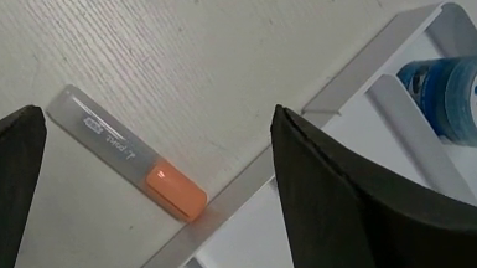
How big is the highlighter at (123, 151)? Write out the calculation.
Real span ≈ 11.8 cm
Opposite edges: (55, 96), (200, 213)
Apparent span = √((200 − 55)² + (213 − 96)²) = 186 px
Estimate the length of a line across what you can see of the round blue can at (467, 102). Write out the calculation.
Real span ≈ 5.9 cm
Opposite edges: (467, 57), (467, 144)
Apparent span = 144 − 57 = 87 px
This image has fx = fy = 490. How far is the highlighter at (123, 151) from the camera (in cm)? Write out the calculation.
Distance from the camera = focal length × real span / apparent span = 490 × 11.8 / 186 = 31.1 cm
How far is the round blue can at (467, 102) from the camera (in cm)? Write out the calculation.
Distance from the camera = focal length × real span / apparent span = 490 × 5.9 / 87 = 33.2 cm
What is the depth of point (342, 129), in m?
0.362
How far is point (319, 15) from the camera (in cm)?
36.6
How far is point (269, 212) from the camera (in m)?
0.339
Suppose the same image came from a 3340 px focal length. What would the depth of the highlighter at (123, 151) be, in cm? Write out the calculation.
Distance from the camera = focal length × real span / apparent span = 3340 × 11.8 / 186 = 211.9 cm
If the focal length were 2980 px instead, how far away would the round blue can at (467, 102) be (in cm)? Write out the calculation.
Distance from the camera = focal length × real span / apparent span = 2980 × 5.9 / 87 = 202.1 cm
